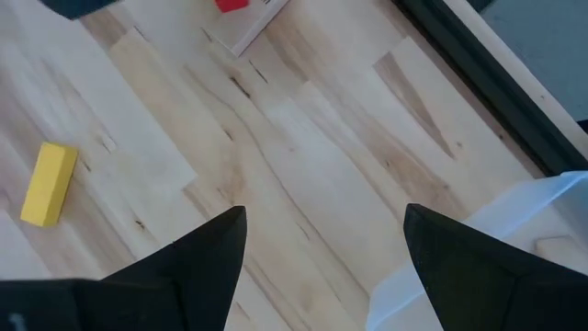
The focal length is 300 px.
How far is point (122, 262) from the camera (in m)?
0.28
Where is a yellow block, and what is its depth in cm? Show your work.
Location: (56, 161)
Opposite edges: (36, 225), (61, 145)
Span in pixels = √((61 - 36)² + (225 - 145)²) = 84 px
Physical span ≈ 7.6 cm
Distance from the camera = focal length · physical span / span in pixels = 300 · 7.6 / 84 = 27.1 cm
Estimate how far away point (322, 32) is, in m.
0.26
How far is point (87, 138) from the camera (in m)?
0.28
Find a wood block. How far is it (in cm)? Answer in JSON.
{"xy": [240, 24], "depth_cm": 26.3}
